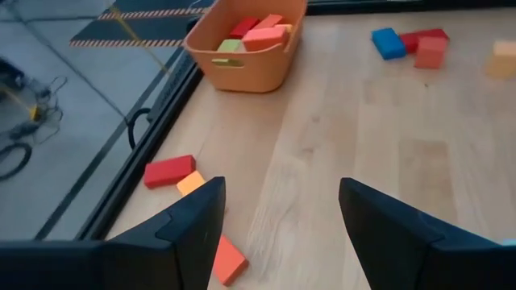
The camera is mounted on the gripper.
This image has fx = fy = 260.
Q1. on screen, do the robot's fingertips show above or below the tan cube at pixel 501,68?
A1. below

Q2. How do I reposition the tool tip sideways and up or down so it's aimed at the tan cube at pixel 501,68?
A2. right 11.1 inches; up 1.5 inches

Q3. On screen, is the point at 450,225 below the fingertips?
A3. yes

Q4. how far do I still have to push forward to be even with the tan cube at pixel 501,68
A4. approx. 9.2 inches

